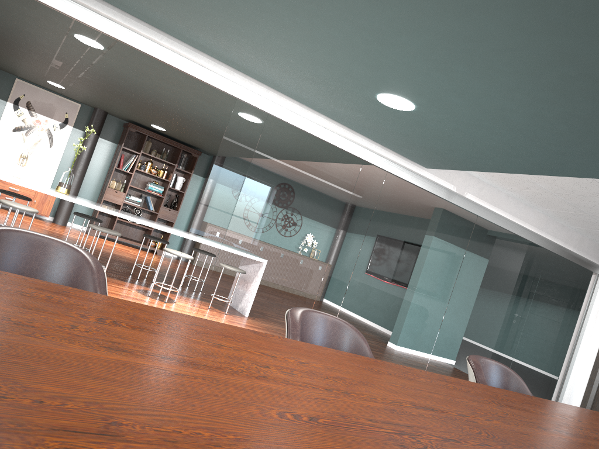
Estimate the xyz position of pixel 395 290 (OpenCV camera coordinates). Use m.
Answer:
(0.91, 0.62, 4.89)

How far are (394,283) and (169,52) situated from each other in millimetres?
2815

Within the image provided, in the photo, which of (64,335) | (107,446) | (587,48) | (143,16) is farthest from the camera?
(143,16)

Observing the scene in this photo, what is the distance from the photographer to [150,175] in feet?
29.6

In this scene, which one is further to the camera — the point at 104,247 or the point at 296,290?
the point at 104,247

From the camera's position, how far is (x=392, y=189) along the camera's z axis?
471 centimetres

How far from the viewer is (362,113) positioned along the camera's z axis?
12.1ft

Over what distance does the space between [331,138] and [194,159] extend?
5.52 meters

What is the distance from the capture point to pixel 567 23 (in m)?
1.81

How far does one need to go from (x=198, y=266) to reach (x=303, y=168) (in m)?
1.16

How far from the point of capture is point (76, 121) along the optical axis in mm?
8695

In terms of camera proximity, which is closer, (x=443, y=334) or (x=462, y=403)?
(x=462, y=403)

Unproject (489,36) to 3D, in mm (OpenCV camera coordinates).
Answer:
(761, -751, 2072)

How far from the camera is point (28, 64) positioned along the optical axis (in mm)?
6658

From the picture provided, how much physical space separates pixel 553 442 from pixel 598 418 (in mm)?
1080

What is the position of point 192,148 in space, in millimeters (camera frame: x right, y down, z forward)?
(-1897, -1349, 9170)

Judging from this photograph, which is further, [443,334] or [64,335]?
[443,334]

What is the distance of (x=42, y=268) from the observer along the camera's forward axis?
158 cm

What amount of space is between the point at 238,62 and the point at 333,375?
2702 millimetres

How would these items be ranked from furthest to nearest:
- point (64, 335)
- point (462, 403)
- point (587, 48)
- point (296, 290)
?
point (296, 290) → point (587, 48) → point (462, 403) → point (64, 335)

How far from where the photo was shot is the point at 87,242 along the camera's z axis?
7.58 metres

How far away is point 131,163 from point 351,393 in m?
8.29

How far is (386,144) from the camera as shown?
172 inches
